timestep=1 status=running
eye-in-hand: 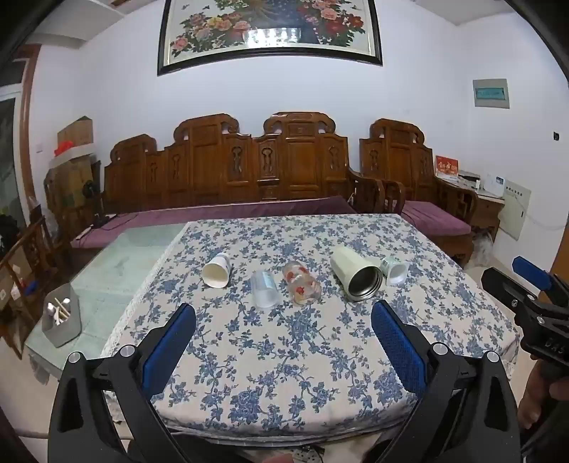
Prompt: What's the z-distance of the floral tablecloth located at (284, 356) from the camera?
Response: 34.8 centimeters

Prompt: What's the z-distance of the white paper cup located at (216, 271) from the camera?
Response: 51.0 centimeters

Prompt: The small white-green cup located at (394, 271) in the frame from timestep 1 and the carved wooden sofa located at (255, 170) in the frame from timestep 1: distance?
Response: 125.2 centimeters

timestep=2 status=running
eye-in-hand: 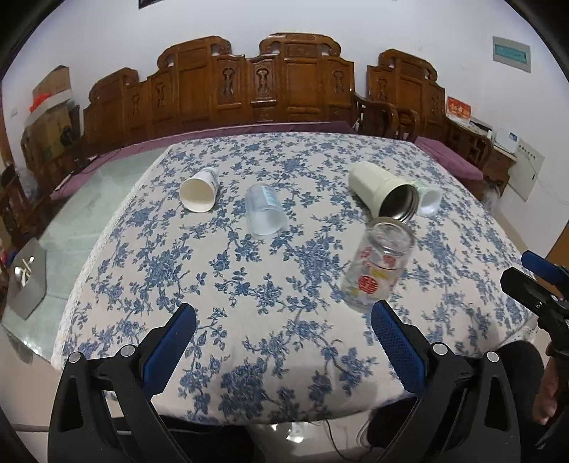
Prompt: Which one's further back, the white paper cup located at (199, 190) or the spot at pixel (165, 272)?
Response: the white paper cup located at (199, 190)

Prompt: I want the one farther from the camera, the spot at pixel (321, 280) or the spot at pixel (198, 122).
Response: the spot at pixel (198, 122)

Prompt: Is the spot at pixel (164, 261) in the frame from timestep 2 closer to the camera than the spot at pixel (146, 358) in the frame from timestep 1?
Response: no

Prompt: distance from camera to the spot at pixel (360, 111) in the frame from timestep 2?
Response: 110.2 centimeters

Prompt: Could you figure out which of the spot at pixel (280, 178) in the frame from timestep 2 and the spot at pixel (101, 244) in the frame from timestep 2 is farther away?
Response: the spot at pixel (280, 178) in the frame from timestep 2

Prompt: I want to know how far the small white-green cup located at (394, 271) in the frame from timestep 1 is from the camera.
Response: 49.8 centimeters

